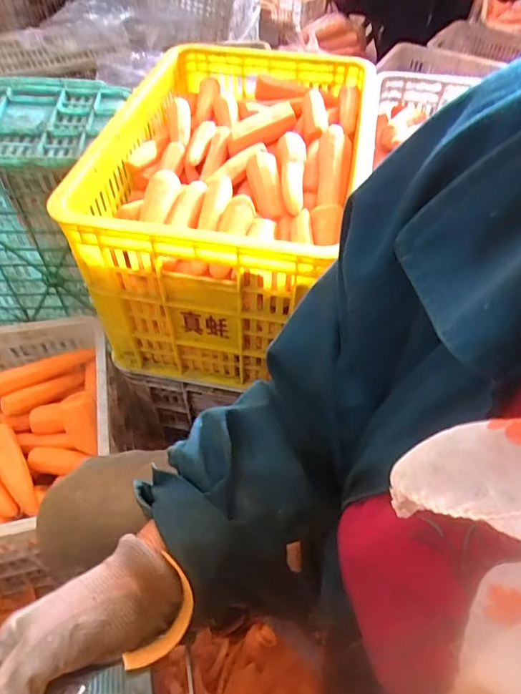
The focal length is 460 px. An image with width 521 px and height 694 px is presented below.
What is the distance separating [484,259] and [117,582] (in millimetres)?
266

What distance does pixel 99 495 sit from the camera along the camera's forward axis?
0.424 metres

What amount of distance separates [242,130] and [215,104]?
147 mm

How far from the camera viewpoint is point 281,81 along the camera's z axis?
2.679 ft

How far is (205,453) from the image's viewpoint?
31.9cm

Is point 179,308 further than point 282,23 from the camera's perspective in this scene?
No

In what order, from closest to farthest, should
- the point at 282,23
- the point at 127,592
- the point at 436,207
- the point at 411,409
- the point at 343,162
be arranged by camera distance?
the point at 436,207, the point at 411,409, the point at 127,592, the point at 343,162, the point at 282,23

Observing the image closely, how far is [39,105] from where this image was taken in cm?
94.9

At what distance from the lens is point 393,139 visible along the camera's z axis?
0.754m

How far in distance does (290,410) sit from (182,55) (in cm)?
76.0

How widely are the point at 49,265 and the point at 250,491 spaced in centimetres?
78.0

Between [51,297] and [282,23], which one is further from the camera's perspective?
[282,23]

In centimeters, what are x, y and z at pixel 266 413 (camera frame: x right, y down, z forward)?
(0.4, 4.8, 32.9)

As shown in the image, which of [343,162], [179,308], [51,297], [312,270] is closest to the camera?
[312,270]

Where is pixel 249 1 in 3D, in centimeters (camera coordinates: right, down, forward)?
(-3.6, -111.8, 147.8)

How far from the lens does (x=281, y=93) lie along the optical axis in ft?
2.654

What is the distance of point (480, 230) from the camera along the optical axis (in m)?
0.179

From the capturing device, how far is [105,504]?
42.3cm

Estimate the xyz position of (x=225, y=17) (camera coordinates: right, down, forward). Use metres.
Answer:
(-0.098, -0.933, 1.292)

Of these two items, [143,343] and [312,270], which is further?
[143,343]

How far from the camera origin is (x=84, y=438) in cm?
73.2

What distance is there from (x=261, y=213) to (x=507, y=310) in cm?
50.5

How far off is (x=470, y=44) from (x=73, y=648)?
228.1 cm
